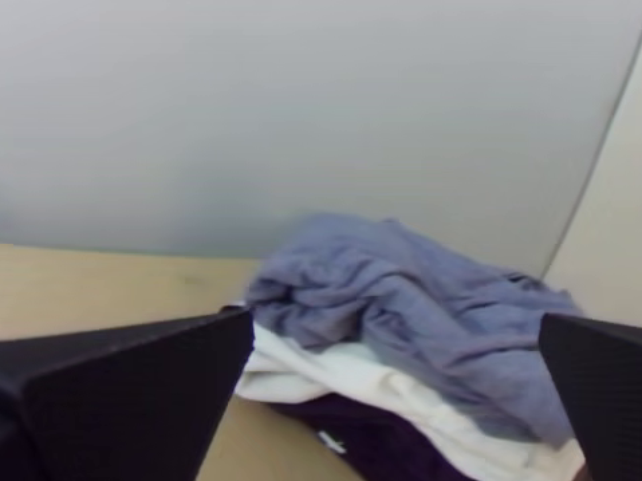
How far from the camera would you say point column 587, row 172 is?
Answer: I'd estimate 662 mm.
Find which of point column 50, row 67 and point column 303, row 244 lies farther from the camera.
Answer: Looks like point column 50, row 67.
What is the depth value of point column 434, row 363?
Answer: It's about 256 mm away.
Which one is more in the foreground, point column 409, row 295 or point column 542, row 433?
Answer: Point column 542, row 433 is closer.
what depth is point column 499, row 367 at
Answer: It's 235 mm away.
